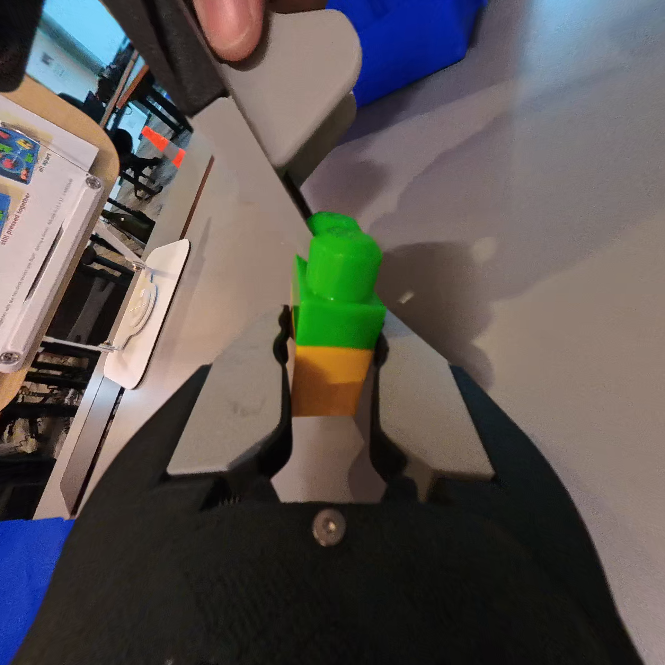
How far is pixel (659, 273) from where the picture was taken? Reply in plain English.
The range from the camera to pixel (659, 273) is 4.3 in.

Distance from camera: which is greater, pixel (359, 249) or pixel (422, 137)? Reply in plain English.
Between pixel (359, 249) and pixel (422, 137), the one lying at greater depth is pixel (422, 137).

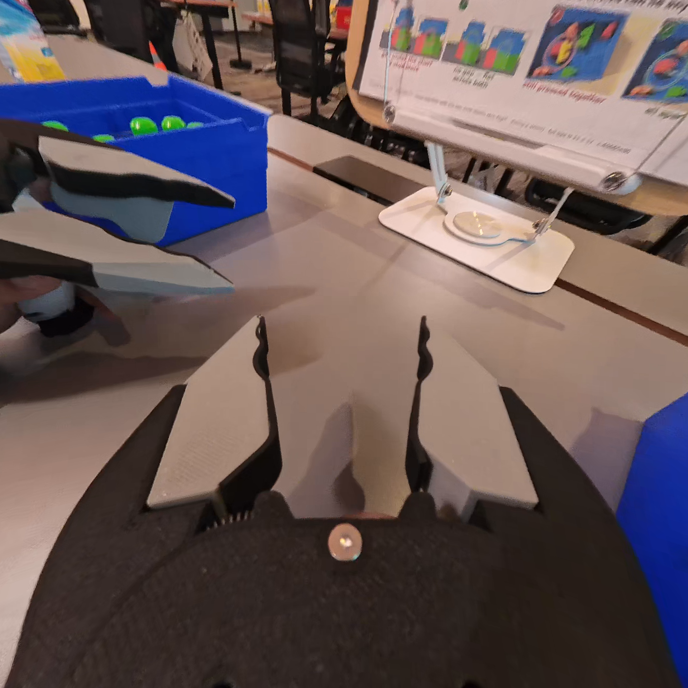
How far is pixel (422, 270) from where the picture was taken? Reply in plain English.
The range from the camera to pixel (422, 270) is 12.8 in.

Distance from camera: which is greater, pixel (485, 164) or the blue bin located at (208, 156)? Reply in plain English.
Between pixel (485, 164) and the blue bin located at (208, 156), the one lying at greater depth is pixel (485, 164).

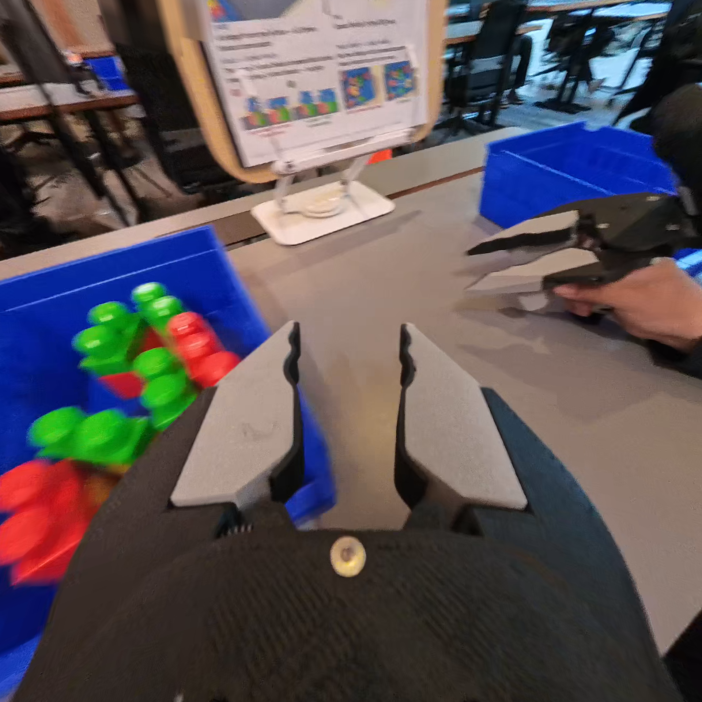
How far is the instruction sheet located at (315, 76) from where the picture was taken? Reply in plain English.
The range from the camera to the instruction sheet located at (315, 76) is 13.3 in.

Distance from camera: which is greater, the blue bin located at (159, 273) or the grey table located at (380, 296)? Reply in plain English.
Between the blue bin located at (159, 273) and the grey table located at (380, 296), the one lying at greater depth is the grey table.

